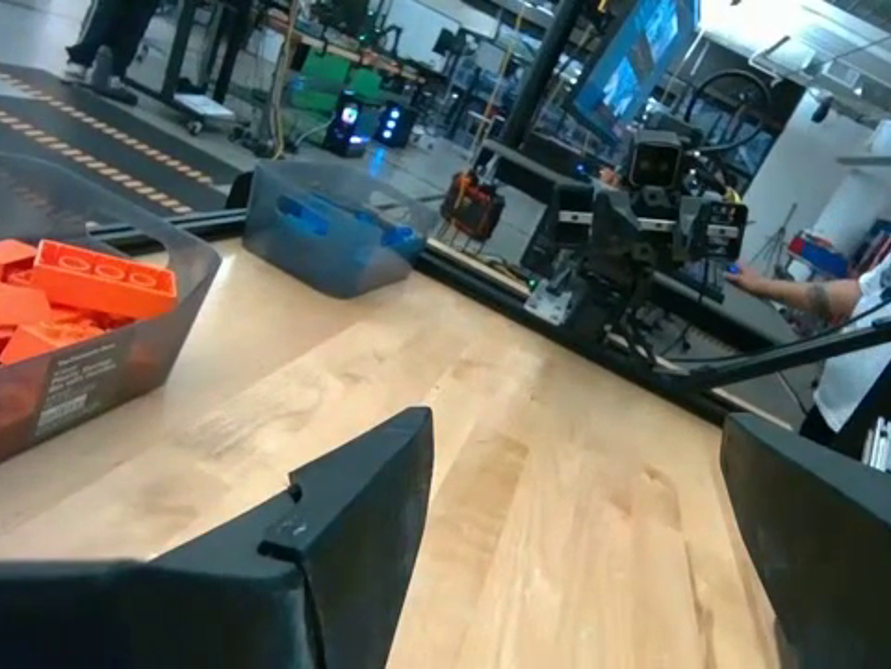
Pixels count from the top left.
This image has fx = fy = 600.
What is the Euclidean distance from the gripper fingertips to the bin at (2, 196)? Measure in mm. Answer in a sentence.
From the end effector fingertips to the bin at (2, 196) it is 401 mm.

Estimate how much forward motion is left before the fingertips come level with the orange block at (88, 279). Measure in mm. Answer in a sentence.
Along the tool axis, the orange block at (88, 279) sits beyond the tool tip by 222 mm.

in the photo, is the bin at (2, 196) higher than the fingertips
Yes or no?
Yes.

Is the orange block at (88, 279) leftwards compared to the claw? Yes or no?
yes

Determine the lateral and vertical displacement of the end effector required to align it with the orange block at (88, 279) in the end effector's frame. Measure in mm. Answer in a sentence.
The alignment correction needed for the orange block at (88, 279) in the gripper frame is 250 mm to the left and 24 mm down.

